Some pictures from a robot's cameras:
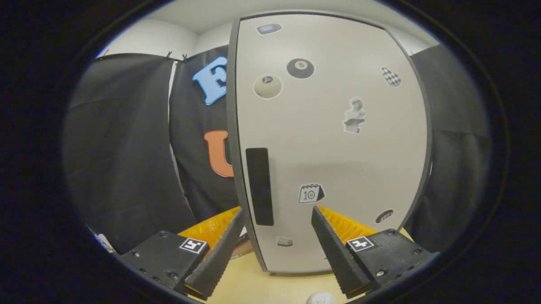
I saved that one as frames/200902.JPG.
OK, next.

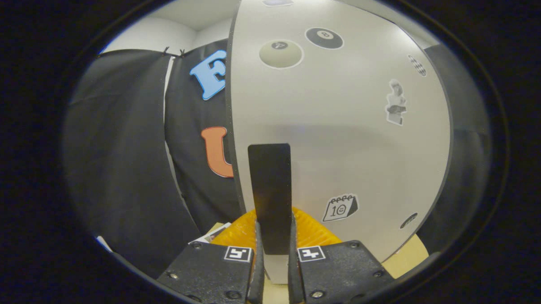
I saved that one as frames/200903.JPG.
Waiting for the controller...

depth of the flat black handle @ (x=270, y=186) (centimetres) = 10.7
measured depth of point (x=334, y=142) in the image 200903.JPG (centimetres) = 13.8
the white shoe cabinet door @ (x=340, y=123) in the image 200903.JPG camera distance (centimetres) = 13.3
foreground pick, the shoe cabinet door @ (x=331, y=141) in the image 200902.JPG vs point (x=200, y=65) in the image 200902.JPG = shoe cabinet door @ (x=331, y=141) in the image 200902.JPG
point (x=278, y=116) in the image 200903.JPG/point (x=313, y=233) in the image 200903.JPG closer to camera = point (x=313, y=233) in the image 200903.JPG
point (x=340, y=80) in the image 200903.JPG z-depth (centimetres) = 12.3
